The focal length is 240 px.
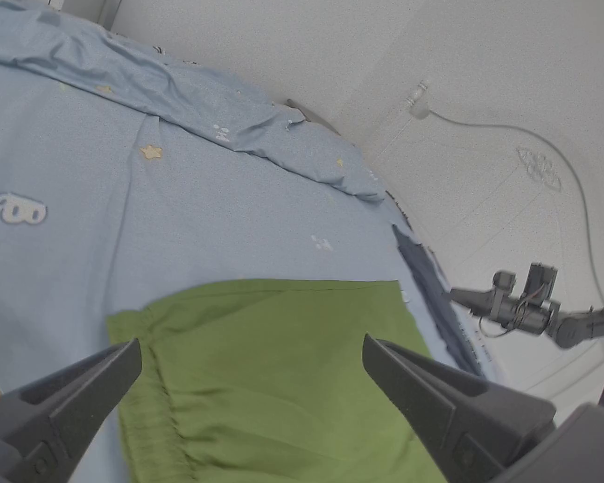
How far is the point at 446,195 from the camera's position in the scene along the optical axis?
97.3cm

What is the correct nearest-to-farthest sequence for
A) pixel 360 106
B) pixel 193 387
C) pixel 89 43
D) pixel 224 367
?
pixel 193 387, pixel 224 367, pixel 89 43, pixel 360 106

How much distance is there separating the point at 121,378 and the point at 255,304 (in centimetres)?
16.3

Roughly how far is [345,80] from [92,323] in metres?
1.801

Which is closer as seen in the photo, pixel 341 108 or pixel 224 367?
pixel 224 367

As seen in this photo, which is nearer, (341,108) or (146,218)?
(146,218)

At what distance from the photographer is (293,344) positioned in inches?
8.48

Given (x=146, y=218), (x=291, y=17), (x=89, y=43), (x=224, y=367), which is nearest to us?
(x=224, y=367)

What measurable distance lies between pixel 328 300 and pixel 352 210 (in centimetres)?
41.1

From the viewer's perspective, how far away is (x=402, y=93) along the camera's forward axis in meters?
1.225

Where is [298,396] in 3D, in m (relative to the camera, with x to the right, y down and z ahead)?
(0.002, 0.124, 0.177)

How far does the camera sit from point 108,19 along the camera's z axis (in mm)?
652

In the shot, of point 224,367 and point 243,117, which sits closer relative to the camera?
point 224,367

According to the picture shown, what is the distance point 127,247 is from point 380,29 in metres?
1.861

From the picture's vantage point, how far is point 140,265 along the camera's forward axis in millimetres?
178

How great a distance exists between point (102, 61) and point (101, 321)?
450mm

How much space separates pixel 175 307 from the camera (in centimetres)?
16.8

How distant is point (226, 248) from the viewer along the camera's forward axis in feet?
0.863

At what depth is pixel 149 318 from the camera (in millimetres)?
147

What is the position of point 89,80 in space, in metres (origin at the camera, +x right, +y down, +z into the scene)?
(-0.346, -0.274, 0.253)

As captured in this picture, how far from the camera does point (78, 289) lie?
128 mm

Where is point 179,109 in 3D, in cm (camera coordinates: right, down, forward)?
(-21.5, -24.0, 36.0)

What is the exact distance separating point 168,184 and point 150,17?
4.250ft
